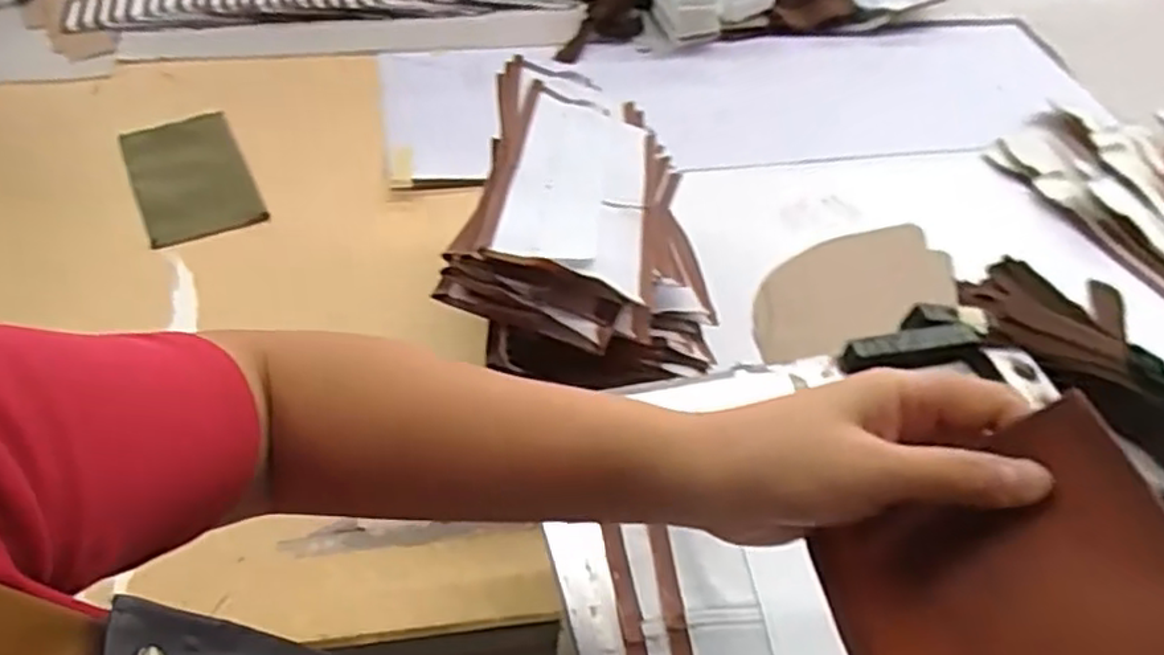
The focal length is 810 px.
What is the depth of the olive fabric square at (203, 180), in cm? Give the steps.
Edge pixels: (133, 195), (248, 165)
Physical span ~ 11.4 cm
Span in the image = sqrt((248 - 133)**2 + (195 - 165)**2) = 119 px
Depth = focal length * physical span / span in the image = 810 * 11.4 / 119 = 77.6 cm
